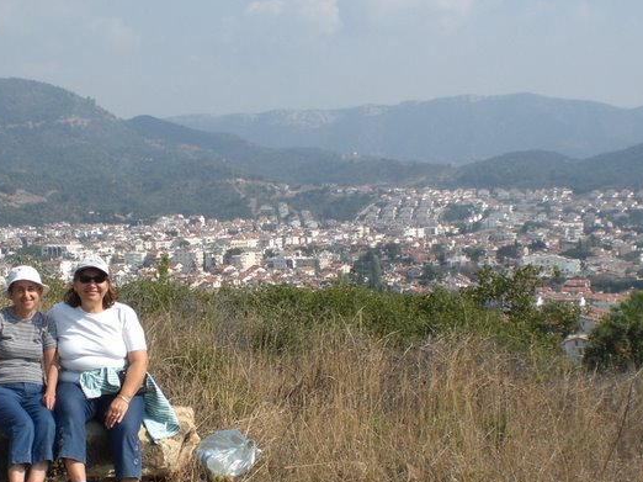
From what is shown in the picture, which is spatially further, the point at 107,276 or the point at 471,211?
the point at 471,211

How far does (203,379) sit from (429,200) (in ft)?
121

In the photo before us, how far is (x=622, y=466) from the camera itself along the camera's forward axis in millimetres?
5529

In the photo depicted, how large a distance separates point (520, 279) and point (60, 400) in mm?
7492

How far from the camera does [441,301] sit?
9603mm

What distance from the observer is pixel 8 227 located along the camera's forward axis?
90.8 feet

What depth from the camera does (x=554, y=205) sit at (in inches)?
1608

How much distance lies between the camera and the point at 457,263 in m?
19.2

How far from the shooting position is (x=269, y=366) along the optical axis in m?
7.06

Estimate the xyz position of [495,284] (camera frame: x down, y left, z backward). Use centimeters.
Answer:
(53, -206, -1136)

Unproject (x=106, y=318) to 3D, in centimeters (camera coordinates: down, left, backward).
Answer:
(46, 127, -532)

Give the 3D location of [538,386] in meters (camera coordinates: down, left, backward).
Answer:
(1.02, -1.51, -6.63)

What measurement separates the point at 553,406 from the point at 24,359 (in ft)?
11.5

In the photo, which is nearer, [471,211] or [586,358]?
[586,358]

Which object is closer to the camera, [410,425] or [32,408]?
[32,408]

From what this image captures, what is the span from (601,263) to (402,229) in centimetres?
1041

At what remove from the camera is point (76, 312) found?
5355 millimetres

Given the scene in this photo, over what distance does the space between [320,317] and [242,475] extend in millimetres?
3592

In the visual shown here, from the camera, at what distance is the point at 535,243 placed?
24.8 metres

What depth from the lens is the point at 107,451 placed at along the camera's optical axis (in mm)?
5056

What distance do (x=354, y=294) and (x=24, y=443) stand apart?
5148mm

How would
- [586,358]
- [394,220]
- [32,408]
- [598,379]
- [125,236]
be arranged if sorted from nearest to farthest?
[32,408], [598,379], [586,358], [125,236], [394,220]

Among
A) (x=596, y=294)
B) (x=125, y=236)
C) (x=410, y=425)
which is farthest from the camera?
(x=125, y=236)
